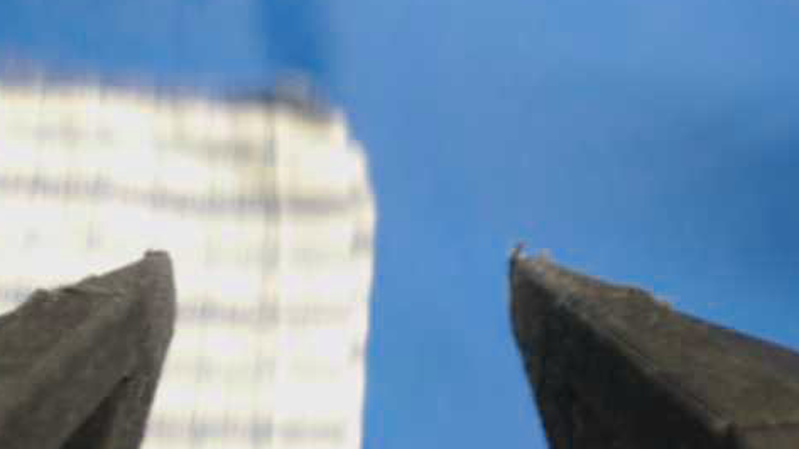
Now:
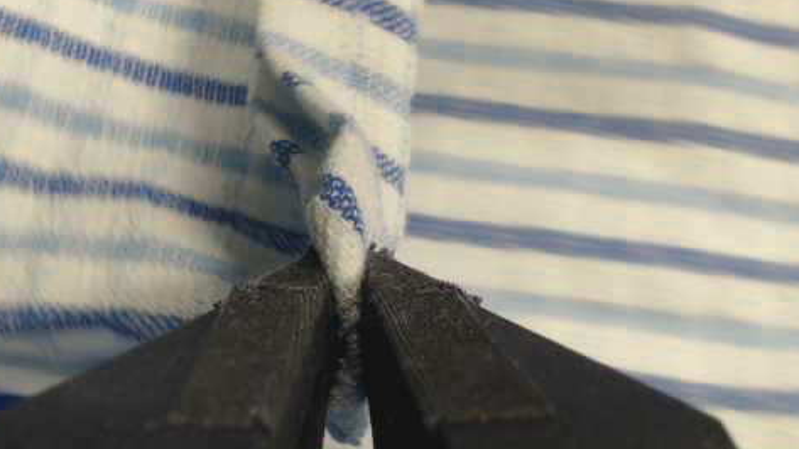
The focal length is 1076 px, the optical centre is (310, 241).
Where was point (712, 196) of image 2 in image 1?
hidden
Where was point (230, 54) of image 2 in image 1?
out of view
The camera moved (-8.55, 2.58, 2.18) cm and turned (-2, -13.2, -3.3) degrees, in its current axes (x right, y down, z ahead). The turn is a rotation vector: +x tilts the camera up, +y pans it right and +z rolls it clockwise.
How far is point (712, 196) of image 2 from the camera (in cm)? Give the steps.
Match in image 1: hidden, so can't triangulate
Depth by eye ≈ 21.8 cm
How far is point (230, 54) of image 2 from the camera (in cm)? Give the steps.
Match in image 1: out of view, so can't triangulate
Depth by eye ≈ 21.1 cm
